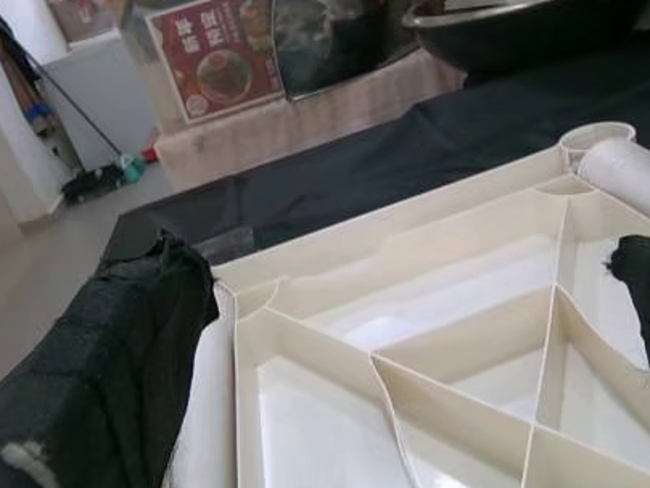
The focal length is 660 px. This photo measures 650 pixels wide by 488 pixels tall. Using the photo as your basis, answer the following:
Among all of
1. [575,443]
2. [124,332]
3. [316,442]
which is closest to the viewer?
[124,332]

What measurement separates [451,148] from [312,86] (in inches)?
21.01

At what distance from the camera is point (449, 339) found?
0.335 meters

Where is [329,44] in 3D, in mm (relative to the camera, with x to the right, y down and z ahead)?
(8, -338, 1100)

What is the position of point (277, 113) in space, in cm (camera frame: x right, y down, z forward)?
(-7.9, -22.1, 111.5)

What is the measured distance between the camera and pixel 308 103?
1110 mm

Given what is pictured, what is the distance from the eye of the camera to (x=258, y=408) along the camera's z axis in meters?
0.356

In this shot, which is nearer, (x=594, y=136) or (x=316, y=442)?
(x=316, y=442)

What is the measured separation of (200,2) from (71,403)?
3.591 feet

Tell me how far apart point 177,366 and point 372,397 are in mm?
252

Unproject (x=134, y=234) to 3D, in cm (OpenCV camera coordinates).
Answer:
(-20.4, -1.1, 72.9)

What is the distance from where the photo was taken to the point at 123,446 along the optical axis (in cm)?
7.7

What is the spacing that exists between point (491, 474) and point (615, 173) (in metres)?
0.225

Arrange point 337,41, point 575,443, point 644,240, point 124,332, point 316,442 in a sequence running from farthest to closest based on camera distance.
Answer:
point 337,41
point 316,442
point 575,443
point 644,240
point 124,332

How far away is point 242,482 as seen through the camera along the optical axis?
0.972 ft

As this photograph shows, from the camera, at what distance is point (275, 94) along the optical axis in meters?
1.145

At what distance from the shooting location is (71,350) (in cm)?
7.5

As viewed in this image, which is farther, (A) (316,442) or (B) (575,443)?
(A) (316,442)

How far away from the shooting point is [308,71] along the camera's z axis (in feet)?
3.623

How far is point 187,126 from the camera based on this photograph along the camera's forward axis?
1.162 metres

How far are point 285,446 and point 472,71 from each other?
676mm

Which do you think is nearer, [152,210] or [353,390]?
[353,390]
